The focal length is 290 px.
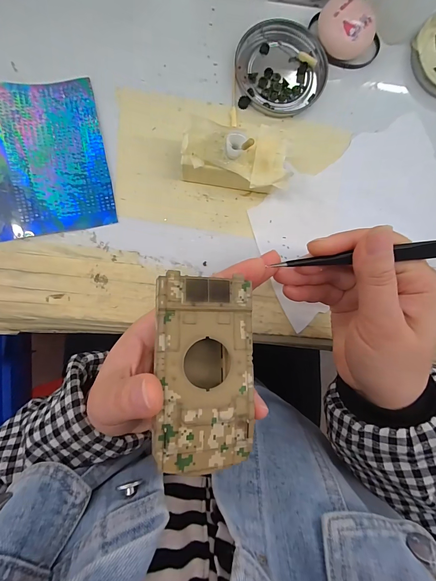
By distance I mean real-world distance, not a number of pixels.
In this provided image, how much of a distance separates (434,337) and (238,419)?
12.3 cm

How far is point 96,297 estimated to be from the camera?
243 mm

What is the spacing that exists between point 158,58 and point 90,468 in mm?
324

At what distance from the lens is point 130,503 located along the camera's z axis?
173mm

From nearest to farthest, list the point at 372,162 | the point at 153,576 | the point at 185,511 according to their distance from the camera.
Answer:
the point at 153,576 < the point at 185,511 < the point at 372,162

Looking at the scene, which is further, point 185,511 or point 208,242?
point 208,242

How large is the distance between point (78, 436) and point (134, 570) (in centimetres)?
8.0

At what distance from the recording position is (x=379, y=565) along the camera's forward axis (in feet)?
0.522

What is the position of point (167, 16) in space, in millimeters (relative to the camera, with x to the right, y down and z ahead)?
(-43, -235, 252)

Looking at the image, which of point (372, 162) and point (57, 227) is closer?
point (57, 227)

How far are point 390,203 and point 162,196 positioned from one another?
0.672ft

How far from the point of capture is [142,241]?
9.69 inches

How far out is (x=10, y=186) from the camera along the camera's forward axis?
0.773ft

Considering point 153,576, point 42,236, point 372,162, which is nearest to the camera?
point 153,576

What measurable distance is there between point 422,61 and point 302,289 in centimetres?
25.8

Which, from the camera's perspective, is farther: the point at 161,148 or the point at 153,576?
the point at 161,148

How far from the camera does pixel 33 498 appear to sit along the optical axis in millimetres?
160

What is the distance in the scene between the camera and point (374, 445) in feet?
0.630

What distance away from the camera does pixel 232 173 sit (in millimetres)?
223

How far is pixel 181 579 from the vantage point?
15.2cm

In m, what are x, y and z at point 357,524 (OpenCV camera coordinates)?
(0.084, 0.141, 0.176)

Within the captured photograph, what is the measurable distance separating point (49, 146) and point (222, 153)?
146 mm

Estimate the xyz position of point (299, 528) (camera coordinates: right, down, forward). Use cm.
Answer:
(4.9, 14.5, 17.8)
